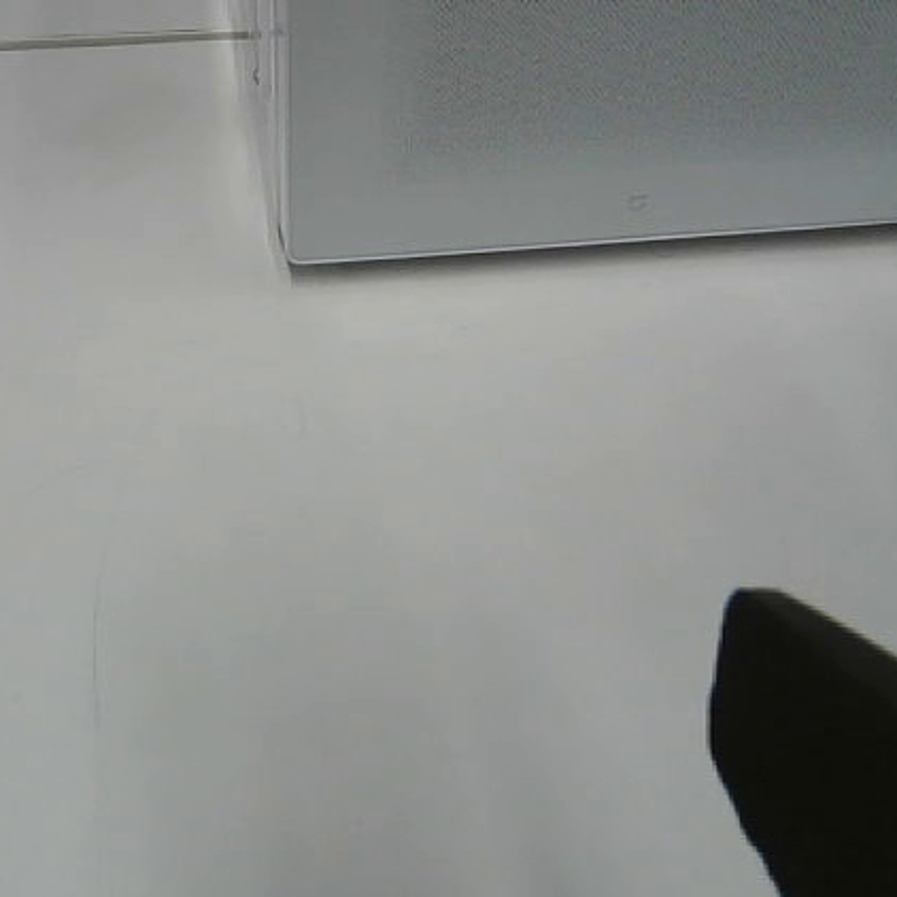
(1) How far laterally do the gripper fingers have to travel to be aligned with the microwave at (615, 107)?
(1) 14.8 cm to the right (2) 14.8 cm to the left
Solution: 1
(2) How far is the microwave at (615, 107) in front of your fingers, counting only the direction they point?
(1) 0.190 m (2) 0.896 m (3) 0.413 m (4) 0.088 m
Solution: 3
